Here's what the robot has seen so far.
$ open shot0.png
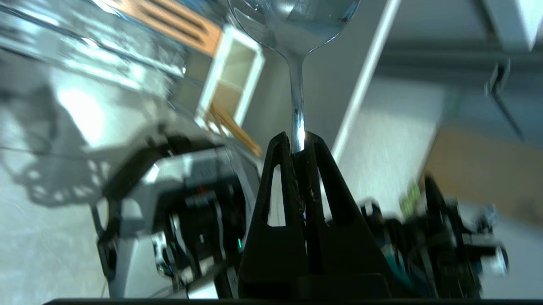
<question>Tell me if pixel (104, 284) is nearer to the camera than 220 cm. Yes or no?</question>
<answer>yes</answer>
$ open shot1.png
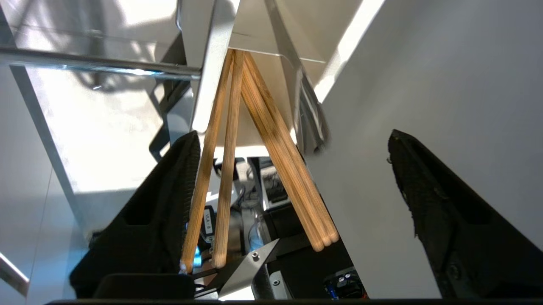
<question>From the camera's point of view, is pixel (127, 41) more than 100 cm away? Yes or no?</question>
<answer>no</answer>
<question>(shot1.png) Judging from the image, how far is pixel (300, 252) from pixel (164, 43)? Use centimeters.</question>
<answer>About 54.7 cm.</answer>
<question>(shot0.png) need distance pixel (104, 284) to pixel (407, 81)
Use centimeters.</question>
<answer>Around 115.1 cm, point to point.</answer>
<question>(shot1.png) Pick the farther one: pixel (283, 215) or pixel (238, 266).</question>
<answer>Pixel (283, 215) lies farther out.</answer>
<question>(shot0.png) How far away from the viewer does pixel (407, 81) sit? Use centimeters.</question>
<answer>71.7 cm.</answer>
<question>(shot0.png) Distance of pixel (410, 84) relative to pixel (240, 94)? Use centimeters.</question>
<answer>It comes to 49.3 cm.</answer>
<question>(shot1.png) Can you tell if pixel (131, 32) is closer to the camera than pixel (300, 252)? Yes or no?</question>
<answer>no</answer>
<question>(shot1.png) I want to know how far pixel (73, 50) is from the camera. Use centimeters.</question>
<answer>Depth: 58.6 cm.</answer>
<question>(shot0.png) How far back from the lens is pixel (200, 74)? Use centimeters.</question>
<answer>Approximately 49.1 cm.</answer>
